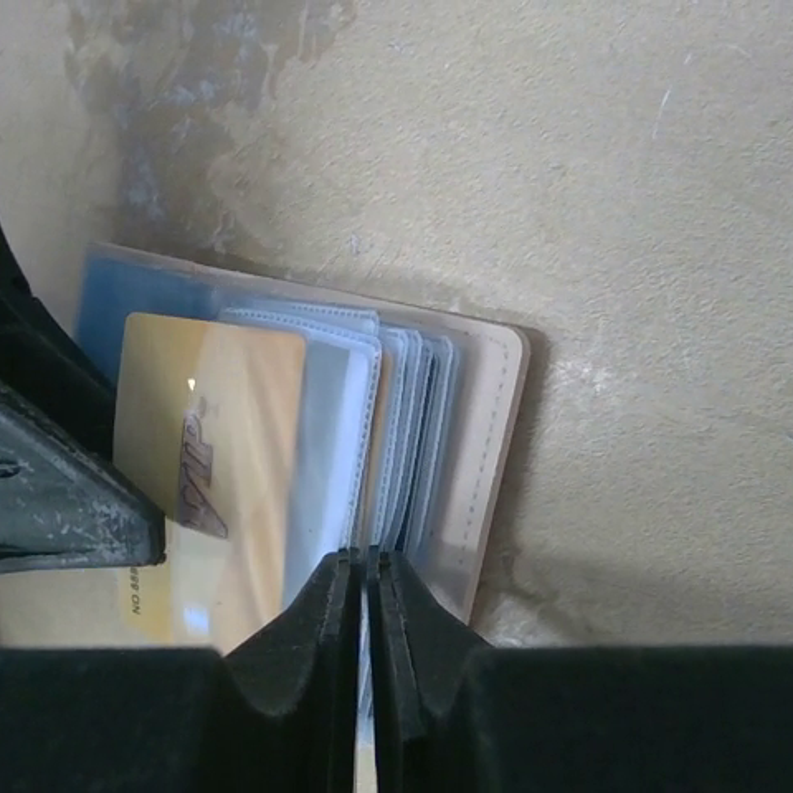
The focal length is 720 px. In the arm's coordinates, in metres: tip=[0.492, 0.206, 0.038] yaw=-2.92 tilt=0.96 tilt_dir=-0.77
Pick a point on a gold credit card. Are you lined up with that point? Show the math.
Gold credit card: pixel (207, 463)
Going straight down, the gripper lands at: (426, 562)
Offset right in the picture ≈ -0.048 m
Offset up in the picture ≈ 0.023 m
Picture right, in the arm's axes = (cos(yaw), sin(yaw)) = (cos(-2.92), sin(-2.92)) = (-0.976, -0.220)
Picture up, in the arm's axes = (-sin(yaw), cos(yaw)) = (0.220, -0.976)
Move = offset right × picture right + offset up × picture up = -0.048 × (-0.976, -0.220) + 0.023 × (0.220, -0.976) = (0.052, -0.012) m
Goal = tip + move = (0.492, 0.206) + (0.052, -0.012) = (0.544, 0.194) m
Length of the move = √(0.052² + (-0.012)²) = 0.053 m
Lined up (within 0.02 m)? 0.053 ≥ 0.02, so no
